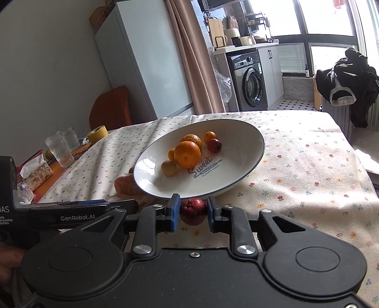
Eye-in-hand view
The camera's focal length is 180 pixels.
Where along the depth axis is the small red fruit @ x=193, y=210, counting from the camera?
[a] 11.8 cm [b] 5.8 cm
a
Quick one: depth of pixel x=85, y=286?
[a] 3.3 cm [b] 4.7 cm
a
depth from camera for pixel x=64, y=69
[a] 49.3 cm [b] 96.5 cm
b
